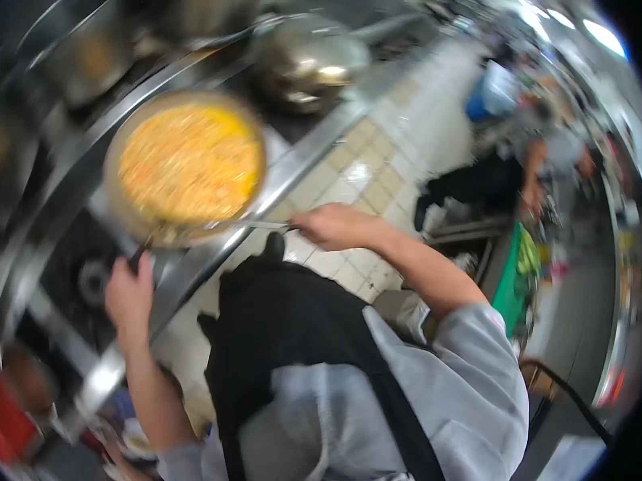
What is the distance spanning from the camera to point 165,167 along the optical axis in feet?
1.413

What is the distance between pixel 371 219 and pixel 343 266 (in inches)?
48.45

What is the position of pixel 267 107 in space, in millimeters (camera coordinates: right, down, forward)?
(-143, -375, 610)

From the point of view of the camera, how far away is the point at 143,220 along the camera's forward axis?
17.10 inches

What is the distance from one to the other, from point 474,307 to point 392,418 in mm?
215

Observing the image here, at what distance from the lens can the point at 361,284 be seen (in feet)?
5.222

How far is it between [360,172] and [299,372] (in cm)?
161.8

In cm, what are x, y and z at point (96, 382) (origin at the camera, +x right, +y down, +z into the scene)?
(-61.5, 41.4, 37.9)

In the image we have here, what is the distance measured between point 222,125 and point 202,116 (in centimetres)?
5.7

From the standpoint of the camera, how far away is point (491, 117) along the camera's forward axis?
2.069 meters

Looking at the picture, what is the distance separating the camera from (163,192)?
436mm

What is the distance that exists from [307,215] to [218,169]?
0.797 feet

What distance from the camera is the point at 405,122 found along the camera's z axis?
1.861 metres

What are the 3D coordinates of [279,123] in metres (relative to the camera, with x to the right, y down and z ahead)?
(-0.109, -0.331, 0.630)

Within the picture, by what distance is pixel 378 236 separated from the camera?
1.198 feet

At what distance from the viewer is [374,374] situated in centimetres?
21.4

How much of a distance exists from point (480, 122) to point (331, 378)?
2.857 meters

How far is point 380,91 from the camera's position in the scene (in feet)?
5.779
